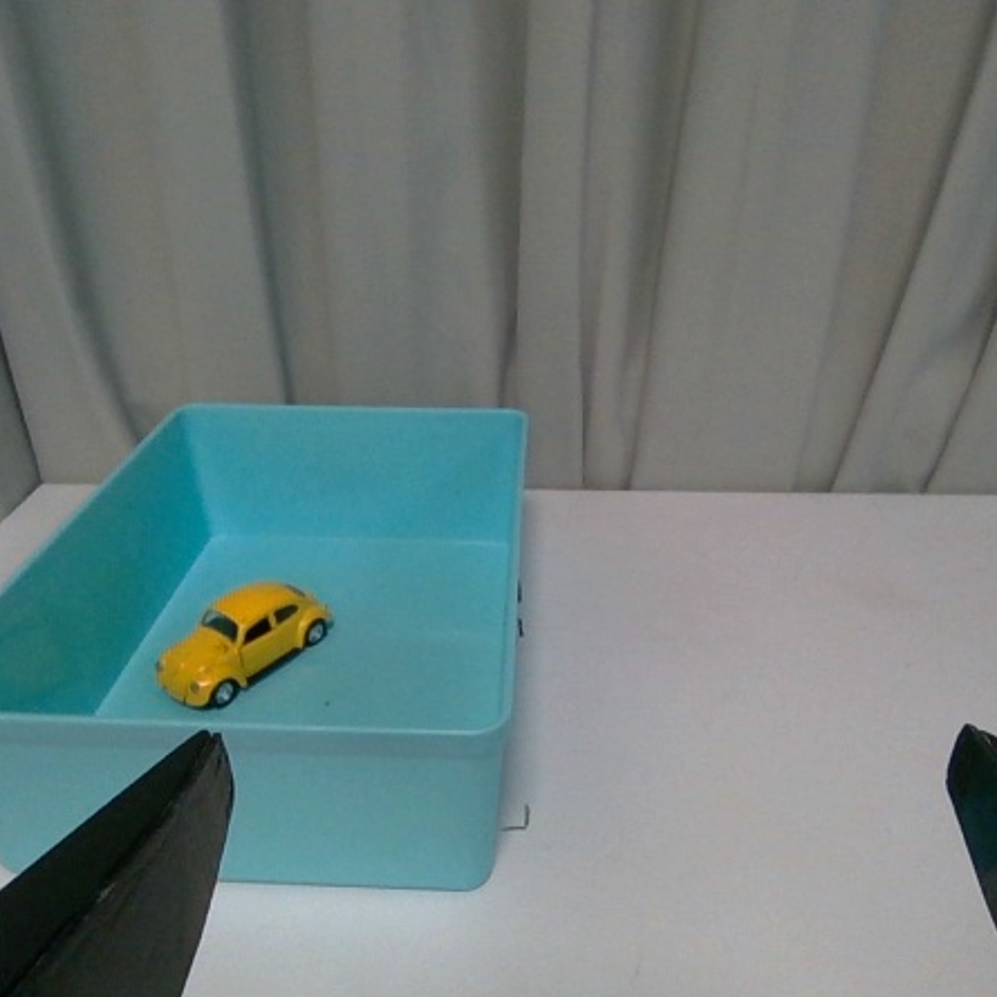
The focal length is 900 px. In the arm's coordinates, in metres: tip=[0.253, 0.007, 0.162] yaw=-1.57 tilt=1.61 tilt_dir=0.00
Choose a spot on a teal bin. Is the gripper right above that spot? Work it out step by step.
Teal bin: pixel (431, 688)
Where the gripper would land: below the picture
Error right in the picture ≈ -0.038 m
Error up in the picture ≈ 0.319 m
Picture right, in the arm's axes = (cos(yaw), sin(yaw)) = (cos(-1.57), sin(-1.57)) = (0.001, -1.000)
Picture up, in the arm's axes = (-sin(yaw), cos(yaw)) = (1.000, 0.001)
Move = error right × picture right + error up × picture up = -0.038 × (0.001, -1.000) + 0.319 × (1.000, 0.001) = (0.319, 0.038) m
Target = tip + move = (0.253, 0.007) + (0.319, 0.038) = (0.572, 0.045) m
Length of the move = √(0.319² + 0.038²) = 0.321 m
Lined up (within 0.02 m)? 0.321 ≥ 0.02, so no
